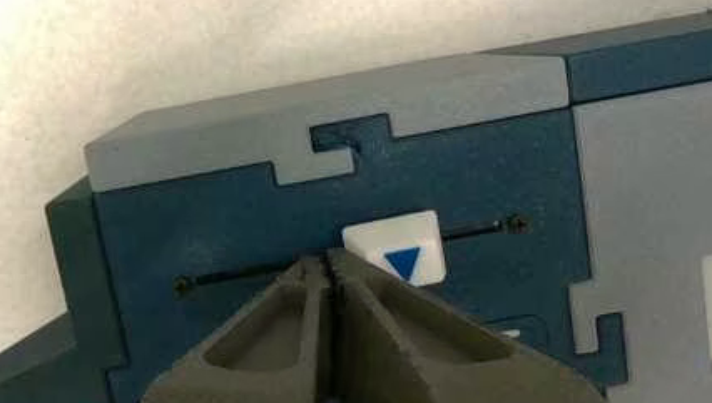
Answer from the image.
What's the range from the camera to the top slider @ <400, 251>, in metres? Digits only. 0.148
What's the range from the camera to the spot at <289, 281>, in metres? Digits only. 0.119
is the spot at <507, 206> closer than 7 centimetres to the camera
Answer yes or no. no
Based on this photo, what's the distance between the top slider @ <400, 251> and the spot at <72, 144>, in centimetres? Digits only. 8.4
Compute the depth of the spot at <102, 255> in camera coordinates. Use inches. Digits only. 5.7
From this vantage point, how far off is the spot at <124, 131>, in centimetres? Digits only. 14.5
